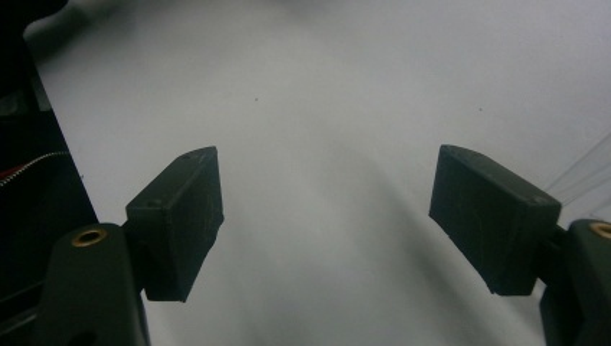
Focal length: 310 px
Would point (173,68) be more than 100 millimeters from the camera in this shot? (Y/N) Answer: Y.
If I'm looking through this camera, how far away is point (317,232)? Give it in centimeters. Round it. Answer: Approx. 14 centimeters.
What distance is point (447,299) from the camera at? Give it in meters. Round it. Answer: Approx. 0.12 meters.
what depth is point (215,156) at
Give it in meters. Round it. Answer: Approx. 0.10 meters.
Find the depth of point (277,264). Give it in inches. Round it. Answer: Approx. 6 inches.
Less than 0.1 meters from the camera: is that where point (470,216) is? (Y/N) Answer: Y.
